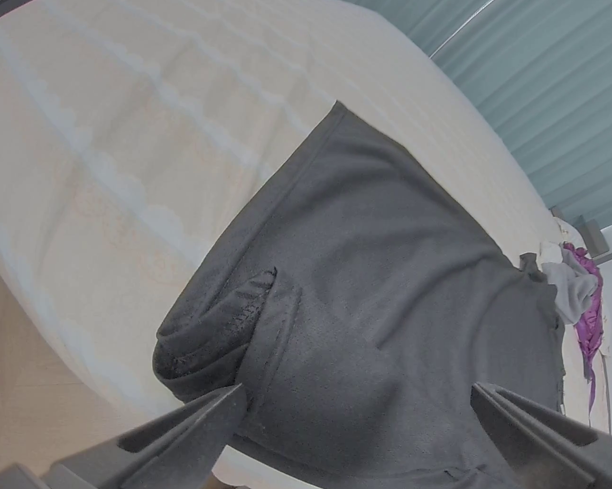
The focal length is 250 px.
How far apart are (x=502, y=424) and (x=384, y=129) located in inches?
12.91

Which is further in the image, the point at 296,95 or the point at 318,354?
the point at 296,95

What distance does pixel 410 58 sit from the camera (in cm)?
65.0

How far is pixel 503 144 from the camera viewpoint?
3.090ft

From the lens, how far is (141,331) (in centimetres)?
10.7

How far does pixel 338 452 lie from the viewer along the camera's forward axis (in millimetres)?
96

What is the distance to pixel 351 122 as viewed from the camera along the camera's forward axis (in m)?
0.25

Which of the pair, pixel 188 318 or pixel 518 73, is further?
pixel 518 73

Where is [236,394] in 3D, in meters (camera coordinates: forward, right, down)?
(0.086, -0.030, 0.057)

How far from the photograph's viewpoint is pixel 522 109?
100.2 centimetres

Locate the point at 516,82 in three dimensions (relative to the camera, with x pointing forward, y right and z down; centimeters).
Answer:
(93.4, 110.9, -97.2)

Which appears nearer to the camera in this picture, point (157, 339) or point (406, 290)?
point (157, 339)

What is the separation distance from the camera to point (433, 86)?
59.9 cm

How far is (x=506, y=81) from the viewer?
0.96m

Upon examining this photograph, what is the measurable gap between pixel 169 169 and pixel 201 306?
3.49 inches

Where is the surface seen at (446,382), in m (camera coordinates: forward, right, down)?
(0.155, 0.108, 0.109)

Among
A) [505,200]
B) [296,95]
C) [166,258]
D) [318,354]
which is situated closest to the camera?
[318,354]

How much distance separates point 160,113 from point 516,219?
2.226 feet

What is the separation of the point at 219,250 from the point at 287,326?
58 mm

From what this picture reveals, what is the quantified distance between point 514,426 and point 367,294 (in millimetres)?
122

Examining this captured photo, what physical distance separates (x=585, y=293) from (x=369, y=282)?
652 mm

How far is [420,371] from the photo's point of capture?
149mm

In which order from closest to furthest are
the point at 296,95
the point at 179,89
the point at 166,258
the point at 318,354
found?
the point at 318,354, the point at 166,258, the point at 179,89, the point at 296,95
